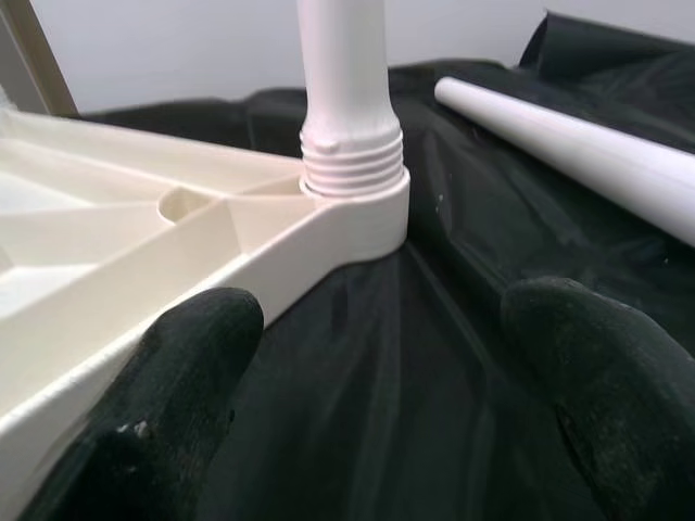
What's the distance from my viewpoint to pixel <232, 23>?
0.480 m.

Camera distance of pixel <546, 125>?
0.241 m.

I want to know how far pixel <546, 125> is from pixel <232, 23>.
0.380 m.

